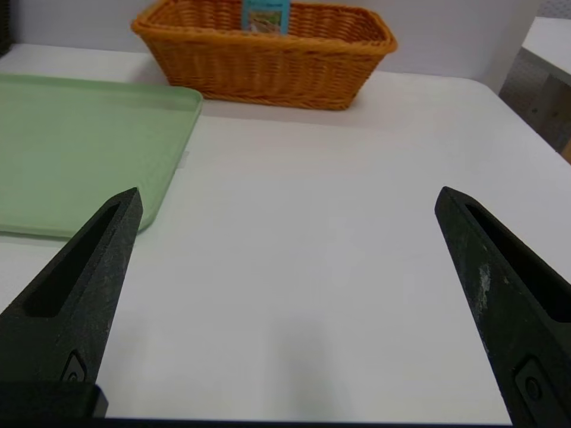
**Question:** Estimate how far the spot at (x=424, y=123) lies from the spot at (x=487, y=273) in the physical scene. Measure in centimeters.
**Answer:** ~42.2 centimeters

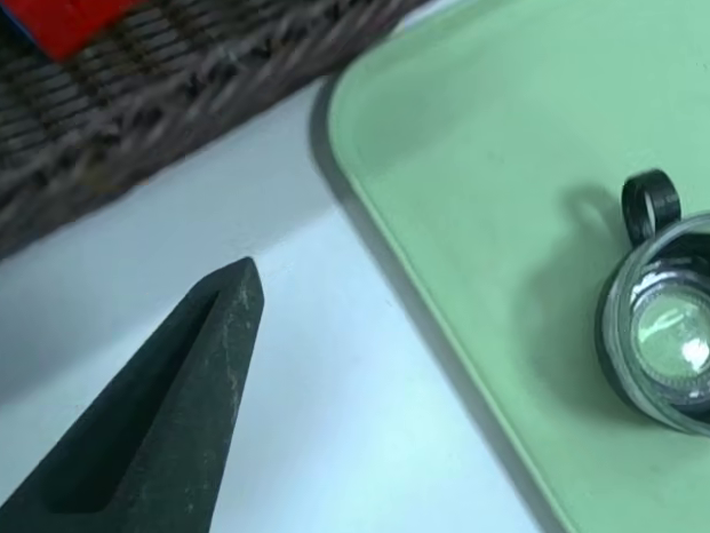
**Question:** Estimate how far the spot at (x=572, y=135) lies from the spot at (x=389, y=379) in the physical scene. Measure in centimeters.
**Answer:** ~12.3 centimeters

